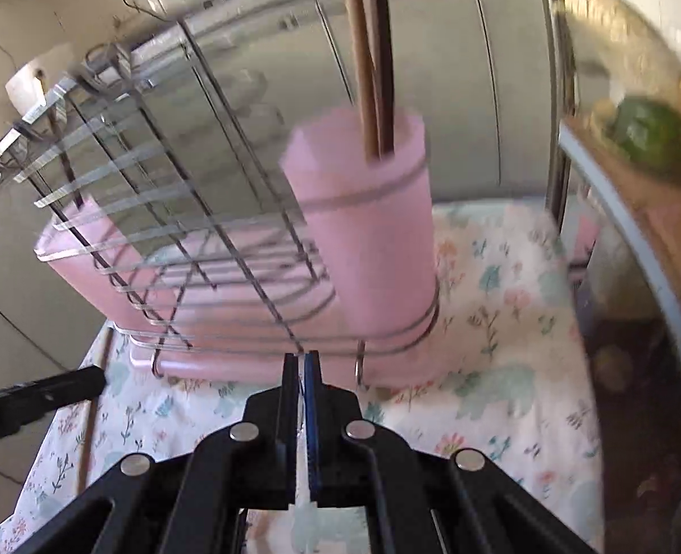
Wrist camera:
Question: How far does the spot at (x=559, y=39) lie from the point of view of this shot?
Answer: The distance from the camera to the spot at (x=559, y=39) is 0.308 meters.

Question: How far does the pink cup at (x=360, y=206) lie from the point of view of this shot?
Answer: The distance from the camera to the pink cup at (x=360, y=206) is 0.127 meters.

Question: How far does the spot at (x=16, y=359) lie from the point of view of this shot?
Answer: The distance from the camera to the spot at (x=16, y=359) is 0.561 meters.

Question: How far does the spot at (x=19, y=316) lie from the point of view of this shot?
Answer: The distance from the camera to the spot at (x=19, y=316) is 0.584 meters.

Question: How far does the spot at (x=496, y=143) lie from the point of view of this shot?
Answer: The distance from the camera to the spot at (x=496, y=143) is 0.897 meters.

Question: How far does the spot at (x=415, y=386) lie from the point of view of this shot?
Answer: The distance from the camera to the spot at (x=415, y=386) is 0.233 meters.

